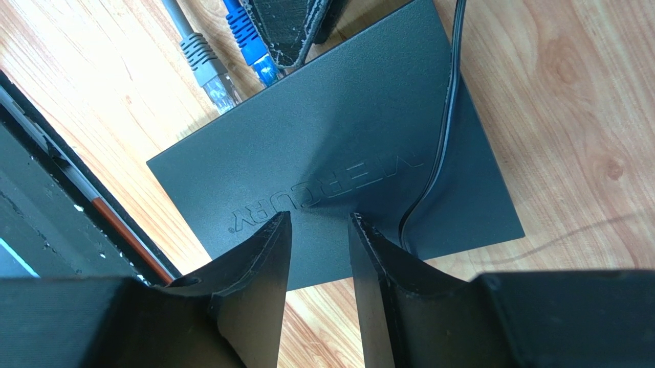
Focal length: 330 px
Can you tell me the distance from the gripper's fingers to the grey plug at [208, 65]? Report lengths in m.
roughly 0.090m
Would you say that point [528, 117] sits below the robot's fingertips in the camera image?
no
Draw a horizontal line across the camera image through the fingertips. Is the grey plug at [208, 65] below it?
no
